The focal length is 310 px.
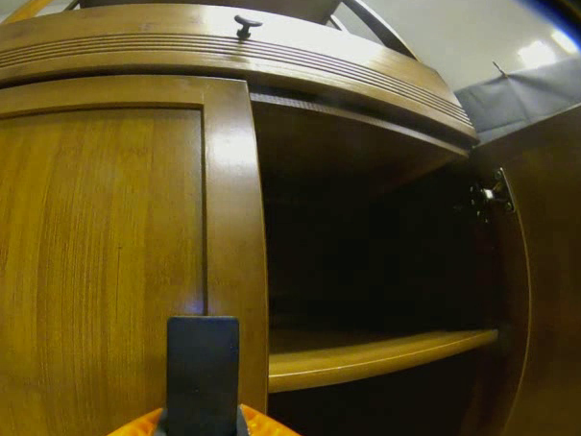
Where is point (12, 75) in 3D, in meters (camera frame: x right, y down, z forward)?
(-0.196, -0.146, 0.142)

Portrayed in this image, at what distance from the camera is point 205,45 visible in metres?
0.214

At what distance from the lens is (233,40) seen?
0.229 metres

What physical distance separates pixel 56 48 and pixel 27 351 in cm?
26.7

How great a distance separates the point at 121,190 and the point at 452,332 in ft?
1.137

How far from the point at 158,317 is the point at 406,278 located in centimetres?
37.4

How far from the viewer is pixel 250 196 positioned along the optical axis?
17.8 centimetres

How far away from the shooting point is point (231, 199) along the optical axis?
0.173m

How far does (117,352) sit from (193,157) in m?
0.132

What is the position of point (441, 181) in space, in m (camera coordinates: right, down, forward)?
(0.200, -0.059, 0.367)

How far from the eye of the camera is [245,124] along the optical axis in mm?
196

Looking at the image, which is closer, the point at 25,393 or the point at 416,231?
the point at 25,393

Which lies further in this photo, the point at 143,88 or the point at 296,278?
the point at 296,278

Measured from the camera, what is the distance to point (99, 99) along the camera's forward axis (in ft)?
0.534

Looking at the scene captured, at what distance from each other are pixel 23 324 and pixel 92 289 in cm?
4.6

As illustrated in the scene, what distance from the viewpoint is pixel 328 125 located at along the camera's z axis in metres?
0.273

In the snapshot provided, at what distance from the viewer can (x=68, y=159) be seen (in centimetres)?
14.3

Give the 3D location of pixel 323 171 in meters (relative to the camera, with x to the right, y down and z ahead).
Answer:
(0.044, -0.067, 0.391)

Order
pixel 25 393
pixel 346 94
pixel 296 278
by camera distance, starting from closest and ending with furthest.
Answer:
1. pixel 25 393
2. pixel 346 94
3. pixel 296 278

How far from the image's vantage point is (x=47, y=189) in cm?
13.2

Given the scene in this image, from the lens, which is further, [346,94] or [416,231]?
[416,231]

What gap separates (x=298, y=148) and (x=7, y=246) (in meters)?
0.281

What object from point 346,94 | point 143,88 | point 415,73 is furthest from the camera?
point 415,73
